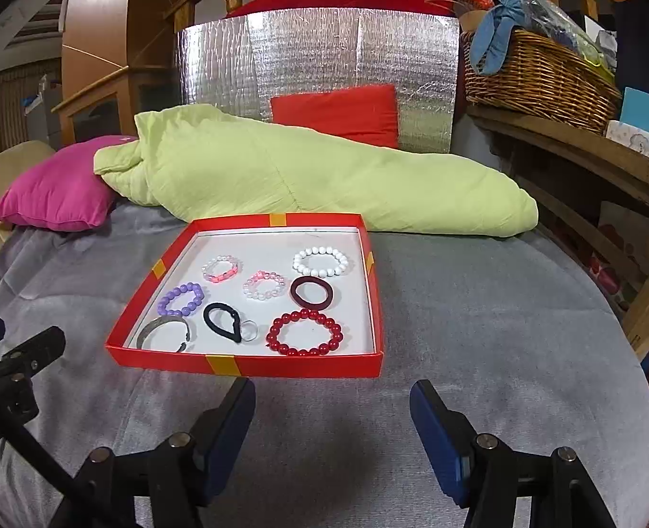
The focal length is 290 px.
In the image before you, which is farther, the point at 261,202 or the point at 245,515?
the point at 261,202

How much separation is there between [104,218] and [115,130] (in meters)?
0.56

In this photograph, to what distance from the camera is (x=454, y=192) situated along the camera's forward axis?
1.390 ft

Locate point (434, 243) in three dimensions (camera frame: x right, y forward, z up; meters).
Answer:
(0.170, 0.433, 0.035)

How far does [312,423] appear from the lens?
0.637 ft

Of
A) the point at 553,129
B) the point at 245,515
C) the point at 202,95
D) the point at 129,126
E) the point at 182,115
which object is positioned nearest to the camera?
the point at 245,515

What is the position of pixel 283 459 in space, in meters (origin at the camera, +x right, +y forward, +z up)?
(-0.029, 0.170, -0.134)

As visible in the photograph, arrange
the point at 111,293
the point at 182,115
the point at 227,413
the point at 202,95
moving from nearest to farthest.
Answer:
the point at 227,413 → the point at 111,293 → the point at 182,115 → the point at 202,95

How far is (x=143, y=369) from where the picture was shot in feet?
0.77

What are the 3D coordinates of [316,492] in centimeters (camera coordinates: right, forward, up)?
(-0.6, 14.9, -14.8)

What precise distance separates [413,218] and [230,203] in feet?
0.98

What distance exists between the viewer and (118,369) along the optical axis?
232 millimetres

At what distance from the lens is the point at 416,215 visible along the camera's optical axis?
1.419ft

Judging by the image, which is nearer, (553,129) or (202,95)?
(553,129)

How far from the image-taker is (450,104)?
83.3 cm

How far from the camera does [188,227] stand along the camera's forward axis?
1.389 ft

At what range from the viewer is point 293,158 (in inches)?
17.94

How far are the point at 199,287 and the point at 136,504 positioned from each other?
0.809ft

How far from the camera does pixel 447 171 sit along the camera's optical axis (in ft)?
1.47

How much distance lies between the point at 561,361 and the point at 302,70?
105.7 centimetres

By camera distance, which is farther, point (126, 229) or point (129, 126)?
point (129, 126)

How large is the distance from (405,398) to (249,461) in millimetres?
130

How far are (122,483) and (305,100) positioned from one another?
1033 millimetres
